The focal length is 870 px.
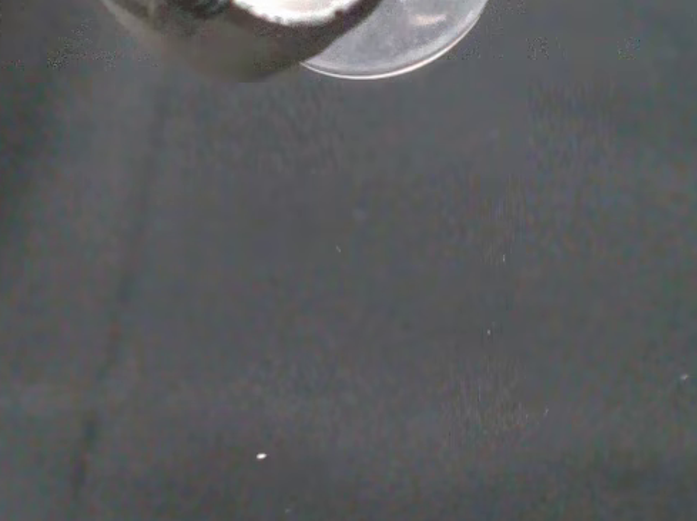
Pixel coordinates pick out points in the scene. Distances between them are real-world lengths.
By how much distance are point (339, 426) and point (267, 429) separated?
2.0 centimetres

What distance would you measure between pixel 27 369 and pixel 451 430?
12.2 cm

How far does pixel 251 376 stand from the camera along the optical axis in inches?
9.74

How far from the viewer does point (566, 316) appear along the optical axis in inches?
9.85

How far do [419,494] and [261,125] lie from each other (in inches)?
5.05

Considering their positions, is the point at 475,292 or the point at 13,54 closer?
the point at 475,292

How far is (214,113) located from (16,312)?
0.291ft

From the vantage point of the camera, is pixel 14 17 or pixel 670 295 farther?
pixel 14 17

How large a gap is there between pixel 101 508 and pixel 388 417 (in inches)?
3.14

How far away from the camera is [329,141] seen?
28.1cm

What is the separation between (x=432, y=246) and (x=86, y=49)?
0.466 ft

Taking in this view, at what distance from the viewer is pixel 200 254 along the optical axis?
0.266 m

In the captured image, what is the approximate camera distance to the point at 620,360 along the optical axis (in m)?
0.244

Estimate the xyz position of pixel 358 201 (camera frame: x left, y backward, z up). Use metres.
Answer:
(-0.003, -0.271, 0.019)

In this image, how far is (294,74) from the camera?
29.4cm

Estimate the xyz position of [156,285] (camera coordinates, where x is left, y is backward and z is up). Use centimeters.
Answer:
(5.8, -26.2, -0.7)

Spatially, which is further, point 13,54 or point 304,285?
point 13,54

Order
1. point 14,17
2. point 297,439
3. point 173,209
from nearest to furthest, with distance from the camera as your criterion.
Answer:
point 297,439, point 173,209, point 14,17

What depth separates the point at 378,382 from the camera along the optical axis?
0.802 feet

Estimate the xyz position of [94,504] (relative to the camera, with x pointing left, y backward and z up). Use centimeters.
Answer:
(6.7, -23.4, -6.5)

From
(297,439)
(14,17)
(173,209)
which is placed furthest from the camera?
(14,17)

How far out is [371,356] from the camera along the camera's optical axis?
0.248 meters

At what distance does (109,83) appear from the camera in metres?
0.296
